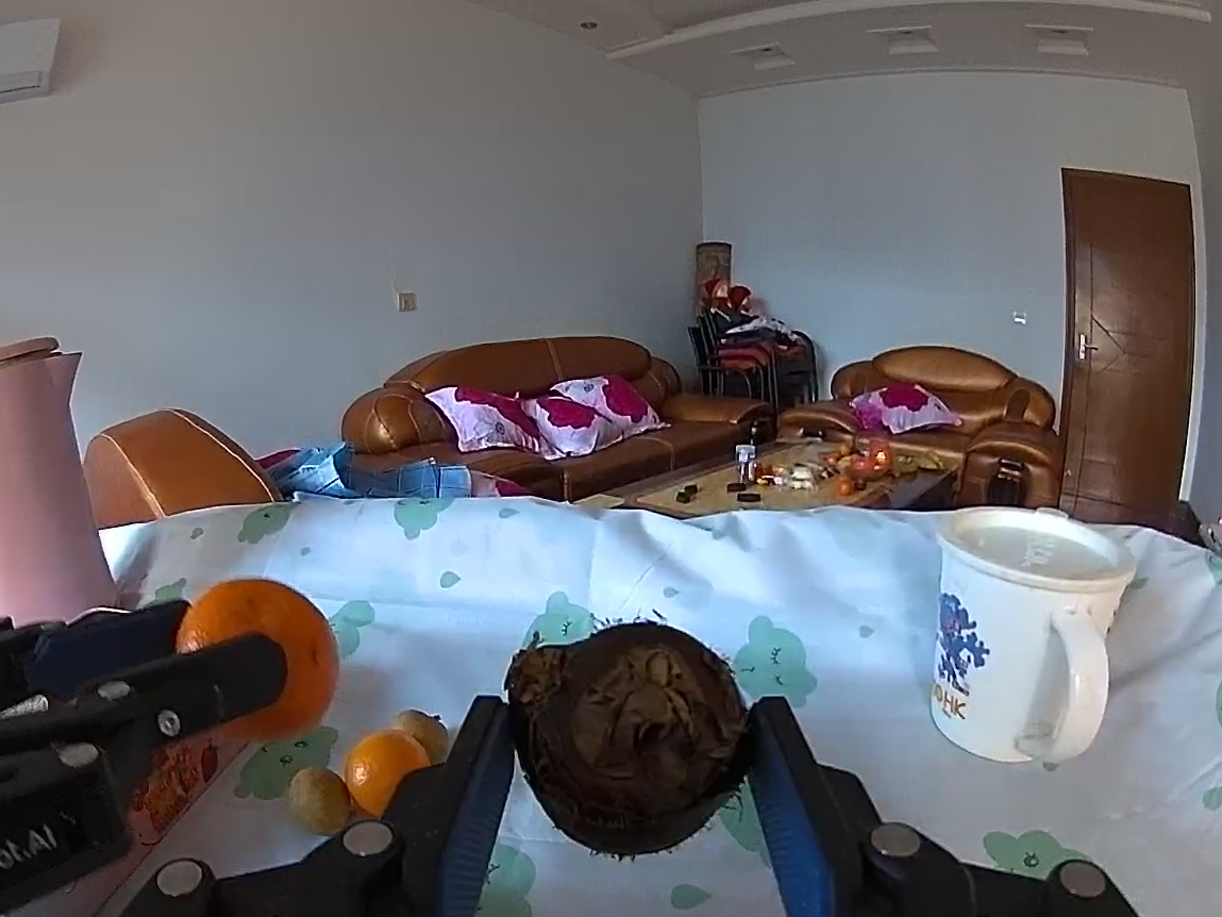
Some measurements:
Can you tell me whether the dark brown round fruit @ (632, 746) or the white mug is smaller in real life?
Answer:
the dark brown round fruit
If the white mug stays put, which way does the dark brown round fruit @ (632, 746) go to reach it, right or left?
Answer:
right
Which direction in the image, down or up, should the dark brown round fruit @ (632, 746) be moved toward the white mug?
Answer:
up
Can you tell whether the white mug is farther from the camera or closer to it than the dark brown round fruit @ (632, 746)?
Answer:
farther
